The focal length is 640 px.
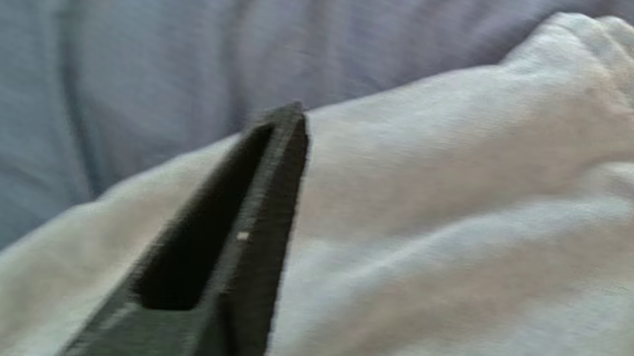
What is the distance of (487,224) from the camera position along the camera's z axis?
0.375 meters

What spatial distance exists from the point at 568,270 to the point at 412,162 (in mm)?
115

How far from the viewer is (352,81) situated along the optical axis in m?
0.420

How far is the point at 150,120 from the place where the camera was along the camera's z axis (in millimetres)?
447

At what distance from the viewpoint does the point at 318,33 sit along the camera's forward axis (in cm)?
43.5

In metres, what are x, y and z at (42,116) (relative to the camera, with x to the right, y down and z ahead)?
(-0.182, -0.043, 0.475)

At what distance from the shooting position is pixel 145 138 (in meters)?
0.445

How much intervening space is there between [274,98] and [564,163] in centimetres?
19.2

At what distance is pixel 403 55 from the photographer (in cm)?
41.5

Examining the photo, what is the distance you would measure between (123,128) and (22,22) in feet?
0.427

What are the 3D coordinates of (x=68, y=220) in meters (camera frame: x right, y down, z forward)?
(-0.144, 0.024, 0.416)

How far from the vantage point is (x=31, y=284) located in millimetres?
410

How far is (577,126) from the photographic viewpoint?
0.377m

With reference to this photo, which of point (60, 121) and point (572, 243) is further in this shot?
point (60, 121)

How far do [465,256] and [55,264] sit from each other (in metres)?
0.241

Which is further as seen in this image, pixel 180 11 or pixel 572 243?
pixel 180 11

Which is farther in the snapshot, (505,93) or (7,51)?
(7,51)
